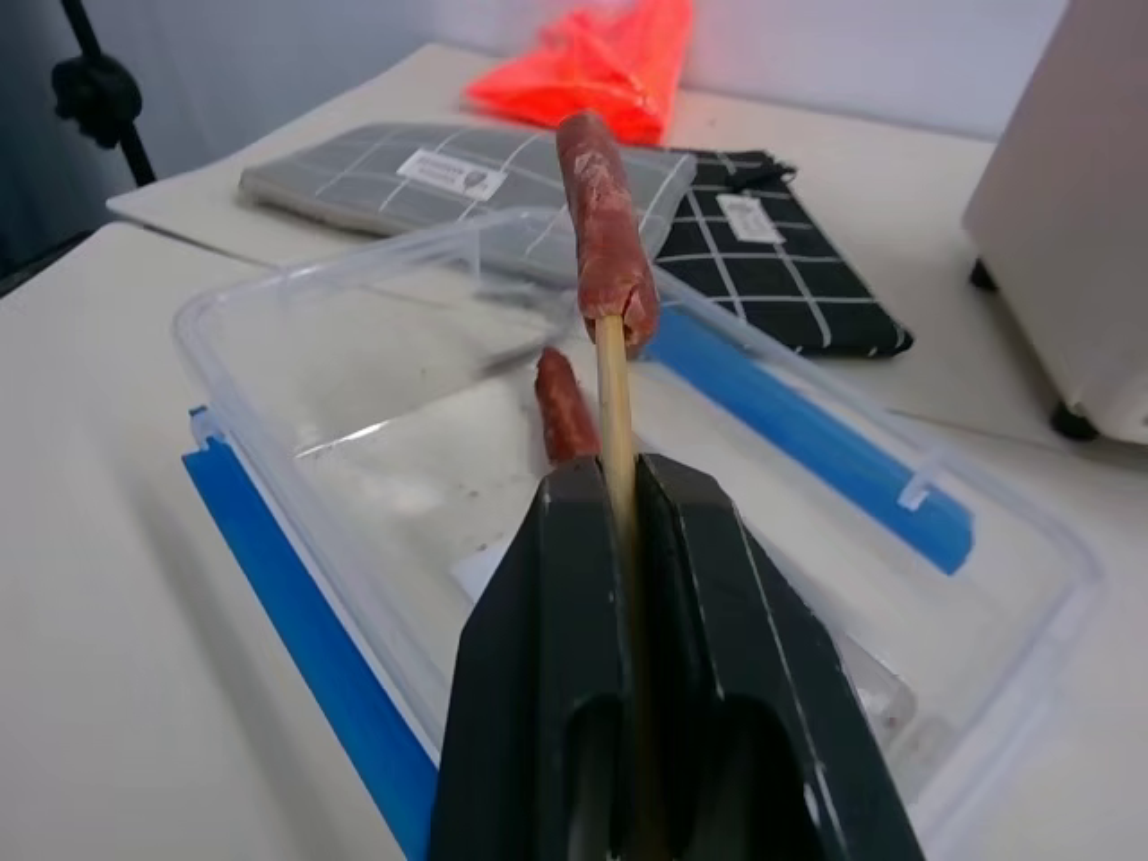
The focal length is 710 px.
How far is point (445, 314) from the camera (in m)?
0.321
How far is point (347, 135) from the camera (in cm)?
44.7
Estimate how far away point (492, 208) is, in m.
0.360
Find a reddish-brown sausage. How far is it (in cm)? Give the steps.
Location: (567, 426)
Opposite edges: (540, 409), (583, 398)
Size in the image = sqrt((583 - 540)**2 + (409 - 398)**2) = 44 px
Physical size ~ 1.6 cm
Depth = focal length * physical size / size in the image = 710 * 1.6 / 44 = 25.8 cm
